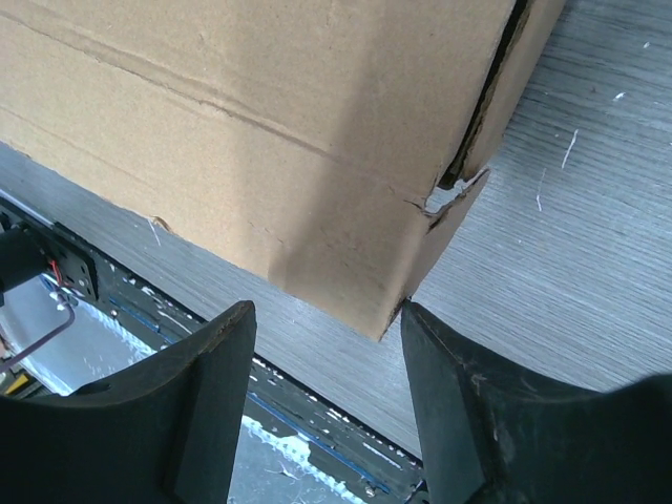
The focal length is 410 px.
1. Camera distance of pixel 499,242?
20.8 cm
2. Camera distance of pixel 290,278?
14.5 cm
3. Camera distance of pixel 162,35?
12.7 cm
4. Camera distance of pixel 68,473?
5.1 cm
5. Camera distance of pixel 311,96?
11.1 cm
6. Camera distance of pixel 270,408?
41.8 cm
